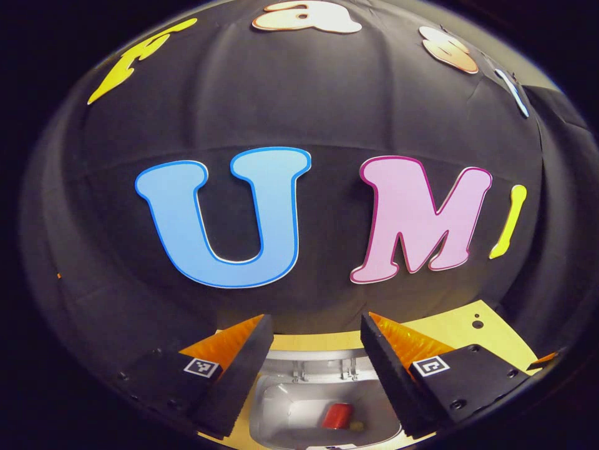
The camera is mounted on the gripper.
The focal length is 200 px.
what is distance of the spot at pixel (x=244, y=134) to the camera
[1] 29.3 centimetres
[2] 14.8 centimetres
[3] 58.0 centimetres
1
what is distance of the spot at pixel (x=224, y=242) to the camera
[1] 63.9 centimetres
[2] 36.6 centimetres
2
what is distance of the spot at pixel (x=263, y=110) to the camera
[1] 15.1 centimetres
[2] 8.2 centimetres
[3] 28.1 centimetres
3
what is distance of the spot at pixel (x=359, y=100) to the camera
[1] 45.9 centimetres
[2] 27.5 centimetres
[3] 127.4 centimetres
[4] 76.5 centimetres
2
